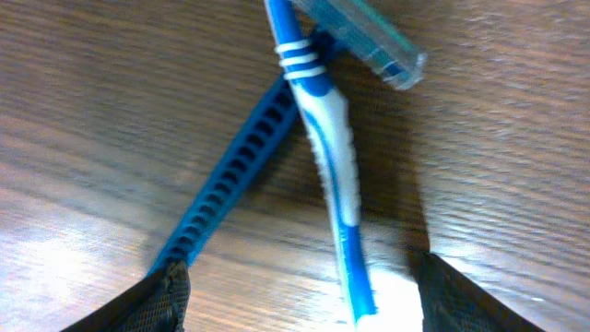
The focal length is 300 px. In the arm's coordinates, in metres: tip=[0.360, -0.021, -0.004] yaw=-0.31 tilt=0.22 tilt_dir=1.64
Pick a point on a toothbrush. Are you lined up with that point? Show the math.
Toothbrush: pixel (323, 102)
Going straight down, the gripper lands at: (293, 261)
Gap right in the image ≈ 0.009 m
Gap up in the image ≈ 0.053 m
Image right, in the arm's axes = (cos(yaw), sin(yaw)) = (cos(-0.31), sin(-0.31)) = (0.952, -0.305)
Image up, in the arm's axes = (-sin(yaw), cos(yaw)) = (0.305, 0.952)
Move = gap right × image right + gap up × image up = 0.009 × (0.952, -0.305) + 0.053 × (0.305, 0.952) = (0.025, 0.048) m
Goal = tip + move = (0.360, -0.021) + (0.025, 0.048) = (0.385, 0.027) m
Distance to move = √(0.025² + 0.048²) = 0.054 m
Lined up (within 0.02 m)? 0.054 ≥ 0.02, so no
